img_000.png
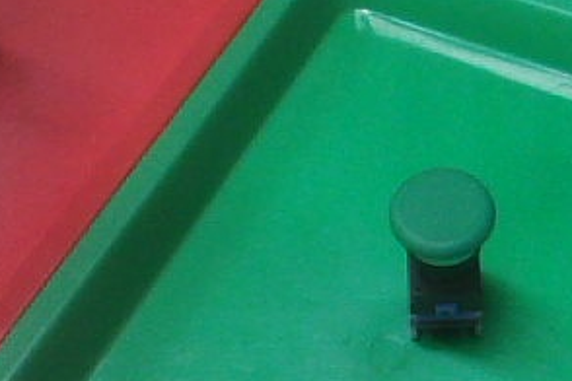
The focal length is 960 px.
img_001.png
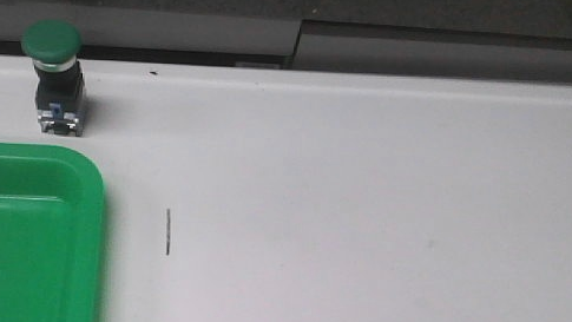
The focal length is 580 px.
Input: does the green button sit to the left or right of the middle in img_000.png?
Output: right
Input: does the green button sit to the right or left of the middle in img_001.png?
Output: left
